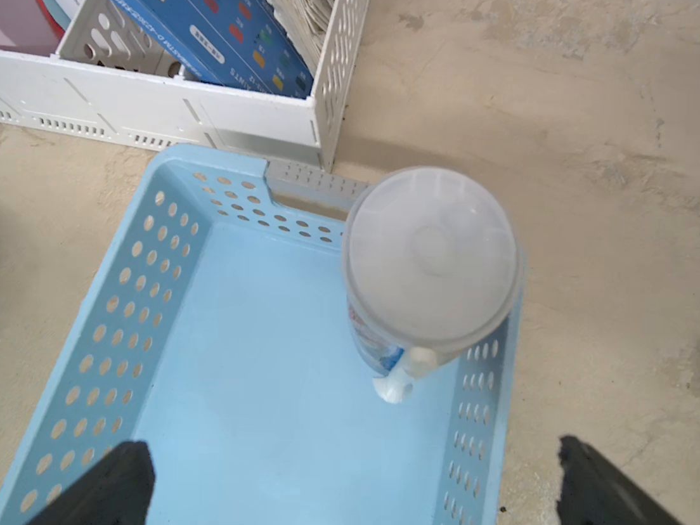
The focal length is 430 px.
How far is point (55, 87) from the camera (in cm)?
28.8
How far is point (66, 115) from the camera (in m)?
0.321
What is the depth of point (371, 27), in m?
0.377
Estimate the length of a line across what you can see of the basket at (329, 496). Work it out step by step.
Real span: about 21.6 cm
Opposite edges: (61, 352), (502, 458)
Span in pixels = sqrt((502 - 61)^2 + (458 - 352)^2) = 454 px
